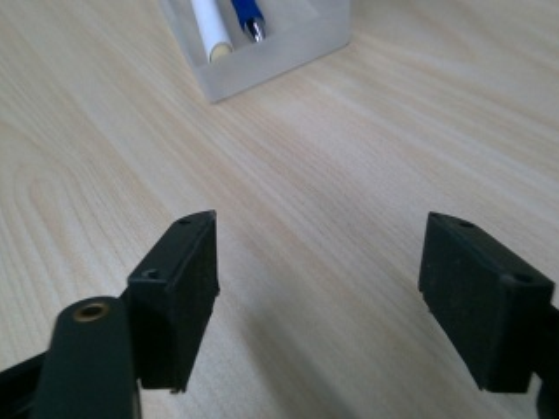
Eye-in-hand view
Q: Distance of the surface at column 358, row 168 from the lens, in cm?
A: 13.8 centimeters
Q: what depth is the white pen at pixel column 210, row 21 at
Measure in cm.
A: 17.4 centimeters
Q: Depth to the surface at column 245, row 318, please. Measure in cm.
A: 11.8 centimeters
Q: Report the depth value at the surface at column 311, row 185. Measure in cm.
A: 13.8 centimeters
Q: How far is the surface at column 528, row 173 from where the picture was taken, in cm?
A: 12.6 centimeters
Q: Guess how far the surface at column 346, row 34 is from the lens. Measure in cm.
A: 16.8 centimeters
